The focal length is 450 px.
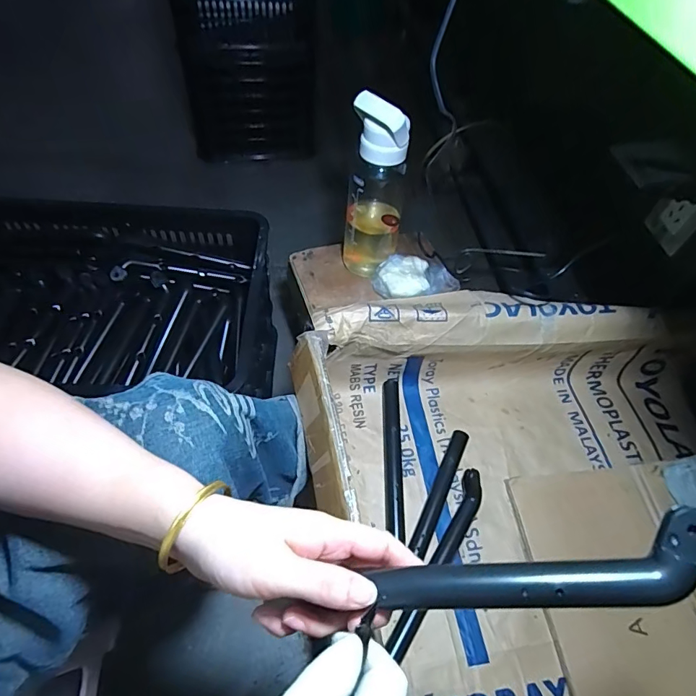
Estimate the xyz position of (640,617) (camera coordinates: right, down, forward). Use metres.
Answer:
(0.329, 0.303, 0.505)

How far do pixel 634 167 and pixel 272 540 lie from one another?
0.553 m

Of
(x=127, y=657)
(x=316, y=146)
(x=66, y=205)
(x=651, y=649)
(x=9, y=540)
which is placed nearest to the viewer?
(x=9, y=540)

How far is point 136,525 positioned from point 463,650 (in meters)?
0.397

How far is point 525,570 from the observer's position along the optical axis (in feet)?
0.810

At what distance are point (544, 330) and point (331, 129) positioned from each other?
945mm

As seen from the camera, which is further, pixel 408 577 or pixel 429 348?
pixel 429 348

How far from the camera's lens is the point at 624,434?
2.125ft

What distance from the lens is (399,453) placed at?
23.58 inches

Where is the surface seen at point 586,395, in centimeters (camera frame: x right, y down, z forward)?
(36.3, 7.2, 68.3)

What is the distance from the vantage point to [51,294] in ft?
2.288

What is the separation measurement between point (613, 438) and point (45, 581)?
682mm

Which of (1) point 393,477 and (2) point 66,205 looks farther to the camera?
(2) point 66,205

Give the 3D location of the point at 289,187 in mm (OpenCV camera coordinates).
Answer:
(-170, -470, 1315)

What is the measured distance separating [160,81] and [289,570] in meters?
1.300

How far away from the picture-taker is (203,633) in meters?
0.662

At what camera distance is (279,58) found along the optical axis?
110.7 centimetres

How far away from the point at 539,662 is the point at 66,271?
32.55 inches

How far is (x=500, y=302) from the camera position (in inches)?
23.43

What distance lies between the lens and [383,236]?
73.7 cm

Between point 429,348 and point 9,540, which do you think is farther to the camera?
point 429,348

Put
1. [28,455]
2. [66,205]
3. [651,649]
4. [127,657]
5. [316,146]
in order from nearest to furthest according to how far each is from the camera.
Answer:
[28,455] → [651,649] → [127,657] → [66,205] → [316,146]

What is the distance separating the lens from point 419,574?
10.25 inches
